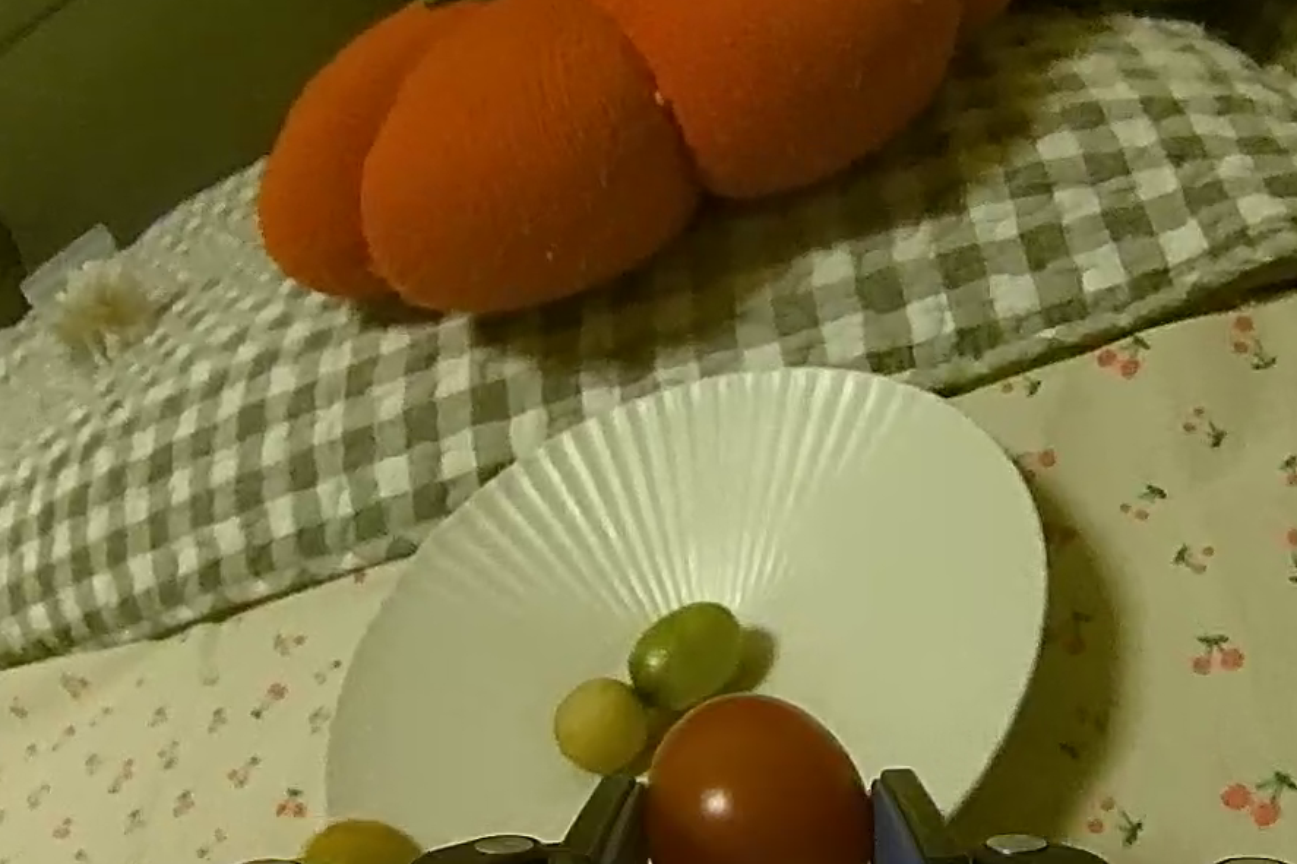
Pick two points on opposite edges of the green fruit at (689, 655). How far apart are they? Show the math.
Real span ≈ 3.4 cm
Opposite edges: (634, 683), (742, 629)
Apparent span = sqrt((742 - 634)^2 + (683 - 629)^2) = 121 px
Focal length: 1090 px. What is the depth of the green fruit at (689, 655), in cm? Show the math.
Distance = focal length * real span / apparent span = 1090 * 3.4 / 121 = 30.6 cm
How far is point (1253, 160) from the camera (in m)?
0.34
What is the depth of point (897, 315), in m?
0.36
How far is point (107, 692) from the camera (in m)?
0.45
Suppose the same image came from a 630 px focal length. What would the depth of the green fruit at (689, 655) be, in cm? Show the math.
Distance = focal length * real span / apparent span = 630 * 3.4 / 121 = 17.7 cm
